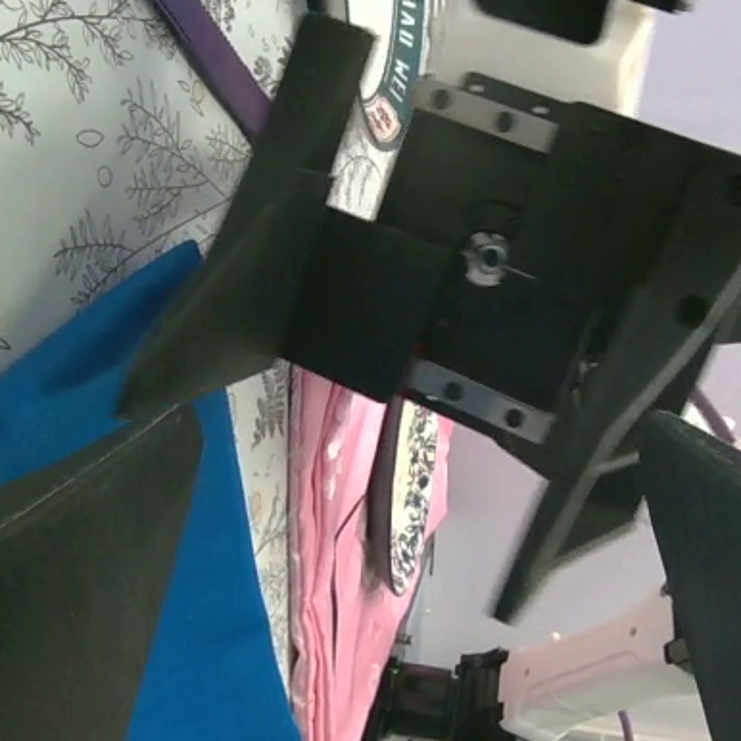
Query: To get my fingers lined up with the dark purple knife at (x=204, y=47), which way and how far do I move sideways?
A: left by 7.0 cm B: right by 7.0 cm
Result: A
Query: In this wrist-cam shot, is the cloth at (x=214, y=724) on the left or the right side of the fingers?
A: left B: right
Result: A
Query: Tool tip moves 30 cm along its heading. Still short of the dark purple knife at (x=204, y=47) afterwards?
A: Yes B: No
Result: B
